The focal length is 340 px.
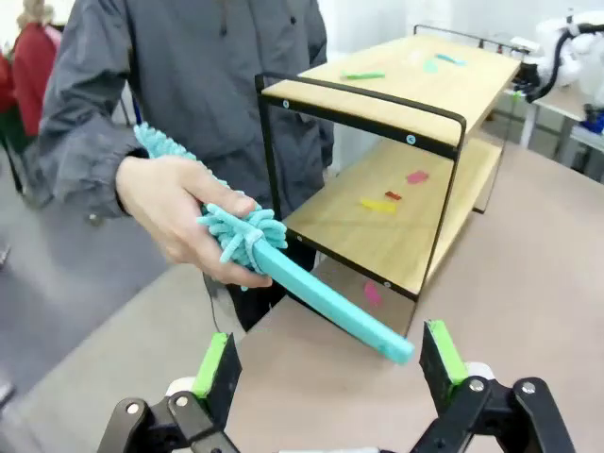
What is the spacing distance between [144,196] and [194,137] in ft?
0.960

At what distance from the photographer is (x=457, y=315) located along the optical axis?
0.505 m

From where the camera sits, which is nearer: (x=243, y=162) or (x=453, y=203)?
(x=453, y=203)

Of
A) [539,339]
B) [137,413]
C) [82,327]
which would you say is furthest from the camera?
[82,327]

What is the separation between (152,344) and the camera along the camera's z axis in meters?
1.486

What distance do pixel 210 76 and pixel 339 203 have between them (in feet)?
0.899

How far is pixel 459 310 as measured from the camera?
514 mm

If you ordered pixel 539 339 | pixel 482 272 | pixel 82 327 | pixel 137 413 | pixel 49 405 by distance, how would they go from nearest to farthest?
pixel 137 413
pixel 539 339
pixel 482 272
pixel 49 405
pixel 82 327

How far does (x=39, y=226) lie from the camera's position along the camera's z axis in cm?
222.8

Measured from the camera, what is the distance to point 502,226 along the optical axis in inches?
25.27

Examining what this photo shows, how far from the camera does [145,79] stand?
440mm

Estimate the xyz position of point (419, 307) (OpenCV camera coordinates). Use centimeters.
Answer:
(18.4, 12.0, 52.6)

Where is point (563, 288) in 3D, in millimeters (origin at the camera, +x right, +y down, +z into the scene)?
(488, 105, 512)

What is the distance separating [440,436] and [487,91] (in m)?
0.354

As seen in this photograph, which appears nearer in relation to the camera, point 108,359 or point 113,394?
point 113,394

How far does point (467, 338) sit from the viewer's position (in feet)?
1.555

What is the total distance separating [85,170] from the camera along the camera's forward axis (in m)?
0.278

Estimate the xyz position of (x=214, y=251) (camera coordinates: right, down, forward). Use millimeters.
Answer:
(-69, 14, 256)

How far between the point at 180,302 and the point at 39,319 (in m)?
1.002

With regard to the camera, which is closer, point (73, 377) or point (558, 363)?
point (558, 363)

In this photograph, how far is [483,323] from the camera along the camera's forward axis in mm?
489

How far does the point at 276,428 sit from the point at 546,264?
22.54 inches

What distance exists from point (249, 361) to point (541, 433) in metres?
0.458
